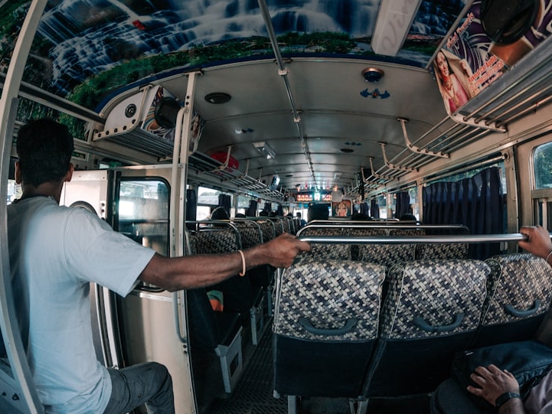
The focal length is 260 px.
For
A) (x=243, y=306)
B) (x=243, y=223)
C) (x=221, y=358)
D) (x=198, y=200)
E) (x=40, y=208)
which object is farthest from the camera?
(x=198, y=200)

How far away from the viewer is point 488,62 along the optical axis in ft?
7.39

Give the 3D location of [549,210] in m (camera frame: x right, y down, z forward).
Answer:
(3.22, 0.04, 2.60)

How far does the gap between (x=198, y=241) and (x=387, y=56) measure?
343 centimetres

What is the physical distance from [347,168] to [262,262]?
31.1 feet

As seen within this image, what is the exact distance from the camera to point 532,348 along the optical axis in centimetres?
168

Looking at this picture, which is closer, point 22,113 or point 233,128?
point 22,113

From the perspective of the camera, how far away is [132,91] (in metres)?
4.05

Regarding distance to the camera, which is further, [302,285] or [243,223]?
[243,223]

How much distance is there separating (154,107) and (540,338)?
18.6 ft

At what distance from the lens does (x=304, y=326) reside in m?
1.73

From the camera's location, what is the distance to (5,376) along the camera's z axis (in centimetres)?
135

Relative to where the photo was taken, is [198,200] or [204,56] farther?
[198,200]

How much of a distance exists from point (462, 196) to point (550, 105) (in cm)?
270

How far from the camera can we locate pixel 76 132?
4013mm

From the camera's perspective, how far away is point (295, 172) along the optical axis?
11485 millimetres

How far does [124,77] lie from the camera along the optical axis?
3694 millimetres

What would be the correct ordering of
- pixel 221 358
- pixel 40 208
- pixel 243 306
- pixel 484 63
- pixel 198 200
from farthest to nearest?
pixel 198 200
pixel 243 306
pixel 221 358
pixel 484 63
pixel 40 208

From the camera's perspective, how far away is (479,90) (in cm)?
247

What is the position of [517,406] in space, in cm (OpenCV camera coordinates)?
(128, 106, 119)

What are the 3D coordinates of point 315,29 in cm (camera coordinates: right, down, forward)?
(46, -195, 277)

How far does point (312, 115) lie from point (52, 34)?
362 centimetres

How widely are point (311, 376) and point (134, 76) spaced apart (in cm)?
413
